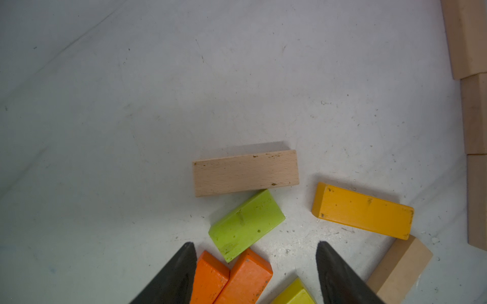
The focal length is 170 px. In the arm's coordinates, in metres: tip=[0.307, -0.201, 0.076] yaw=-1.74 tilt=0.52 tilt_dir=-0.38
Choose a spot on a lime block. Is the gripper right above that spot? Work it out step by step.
Lime block: pixel (246, 225)
Going straight down, the gripper lands at: (244, 218)
Error right in the picture ≈ 0.001 m
Error up in the picture ≈ -0.005 m
Picture right, in the arm's axes = (cos(yaw), sin(yaw)) = (cos(-1.74), sin(-1.74)) = (-0.168, -0.986)
Picture up, in the arm's axes = (-sin(yaw), cos(yaw)) = (0.986, -0.168)
Move = error right · picture right + error up · picture up = 0.001 · (-0.168, -0.986) + (-0.005) · (0.986, -0.168) = (-0.005, 0.000) m
Goal = tip + move = (0.307, -0.201) + (-0.005, 0.000) = (0.302, -0.201) m
Distance to move = √((-0.005)² + 0.000²) = 0.005 m
Lined up (within 0.02 m)? 0.005 < 0.02, so yes
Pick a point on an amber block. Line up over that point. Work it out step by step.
Amber block: pixel (362, 210)
Going straight down, the gripper lands at: (244, 218)
Error right in the picture ≈ 0.105 m
Error up in the picture ≈ 0.004 m
Picture right, in the arm's axes = (cos(yaw), sin(yaw)) = (cos(-1.74), sin(-1.74)) = (-0.168, -0.986)
Picture up, in the arm's axes = (-sin(yaw), cos(yaw)) = (0.986, -0.168)
Move = error right · picture right + error up · picture up = 0.105 · (-0.168, -0.986) + 0.004 · (0.986, -0.168) = (-0.014, -0.104) m
Goal = tip + move = (0.307, -0.201) + (-0.014, -0.104) = (0.293, -0.305) m
Distance to move = √((-0.014)² + (-0.104)²) = 0.105 m
Lined up before the move (within 0.02 m)? 0.105 ≥ 0.02, so no
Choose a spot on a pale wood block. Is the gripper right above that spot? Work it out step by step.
Pale wood block: pixel (244, 172)
Going straight down, the gripper lands at: (244, 218)
Error right in the picture ≈ 0.000 m
Error up in the picture ≈ 0.037 m
Picture right, in the arm's axes = (cos(yaw), sin(yaw)) = (cos(-1.74), sin(-1.74)) = (-0.168, -0.986)
Picture up, in the arm's axes = (-sin(yaw), cos(yaw)) = (0.986, -0.168)
Move = error right · picture right + error up · picture up = 0.000 · (-0.168, -0.986) + 0.037 · (0.986, -0.168) = (0.036, -0.006) m
Goal = tip + move = (0.307, -0.201) + (0.036, -0.006) = (0.343, -0.207) m
Distance to move = √(0.036² + (-0.006)²) = 0.036 m
Lined up (within 0.02 m)? 0.036 ≥ 0.02, so no
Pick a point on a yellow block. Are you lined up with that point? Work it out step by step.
Yellow block: pixel (295, 293)
Going straight down, the gripper lands at: (244, 218)
Error right in the picture ≈ 0.044 m
Error up in the picture ≈ -0.062 m
Picture right, in the arm's axes = (cos(yaw), sin(yaw)) = (cos(-1.74), sin(-1.74)) = (-0.168, -0.986)
Picture up, in the arm's axes = (-sin(yaw), cos(yaw)) = (0.986, -0.168)
Move = error right · picture right + error up · picture up = 0.044 · (-0.168, -0.986) + (-0.062) · (0.986, -0.168) = (-0.069, -0.033) m
Goal = tip + move = (0.307, -0.201) + (-0.069, -0.033) = (0.238, -0.234) m
Distance to move = √((-0.069)² + (-0.033)²) = 0.076 m
Lined up (within 0.02 m)? 0.076 ≥ 0.02, so no
